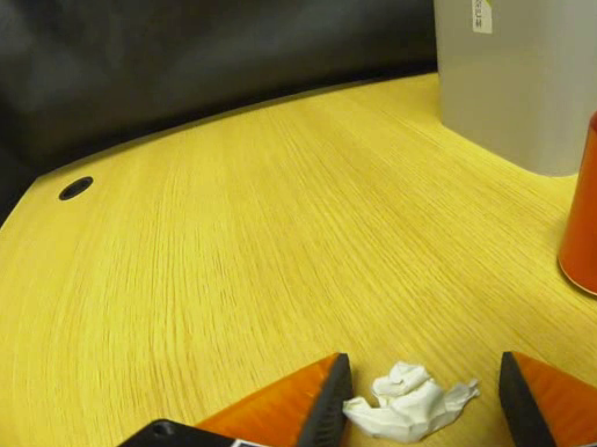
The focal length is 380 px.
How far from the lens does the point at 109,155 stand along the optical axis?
1.590 ft

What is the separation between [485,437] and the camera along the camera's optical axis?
0.349ft

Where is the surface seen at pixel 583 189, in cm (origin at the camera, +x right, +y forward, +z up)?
(12.4, 12.8, 1.6)

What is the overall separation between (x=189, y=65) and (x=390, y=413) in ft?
1.607

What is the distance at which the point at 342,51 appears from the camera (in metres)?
0.489

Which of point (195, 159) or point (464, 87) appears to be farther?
point (195, 159)

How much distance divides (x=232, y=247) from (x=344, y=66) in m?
0.397

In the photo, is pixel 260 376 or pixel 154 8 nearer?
pixel 260 376

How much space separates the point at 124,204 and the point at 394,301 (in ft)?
0.924

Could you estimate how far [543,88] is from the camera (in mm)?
218

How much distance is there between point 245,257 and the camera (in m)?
0.236

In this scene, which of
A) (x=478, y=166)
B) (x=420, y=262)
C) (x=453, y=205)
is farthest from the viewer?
(x=478, y=166)

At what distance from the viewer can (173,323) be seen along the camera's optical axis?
19.7 cm

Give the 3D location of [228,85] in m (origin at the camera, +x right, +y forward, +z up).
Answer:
(-0.109, 0.484, 0.212)

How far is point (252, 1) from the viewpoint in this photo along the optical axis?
1.327ft

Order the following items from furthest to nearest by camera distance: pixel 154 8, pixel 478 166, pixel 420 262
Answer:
pixel 154 8 → pixel 478 166 → pixel 420 262

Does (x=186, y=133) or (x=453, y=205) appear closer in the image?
(x=453, y=205)

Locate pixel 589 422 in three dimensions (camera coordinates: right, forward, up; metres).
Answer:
(0.072, 0.064, -0.066)

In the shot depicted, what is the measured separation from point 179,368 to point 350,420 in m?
0.091

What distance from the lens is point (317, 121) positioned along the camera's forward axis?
43.8cm

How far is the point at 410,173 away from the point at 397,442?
236 mm

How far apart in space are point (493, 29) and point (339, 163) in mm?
189

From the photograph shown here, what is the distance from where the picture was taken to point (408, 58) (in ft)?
1.726
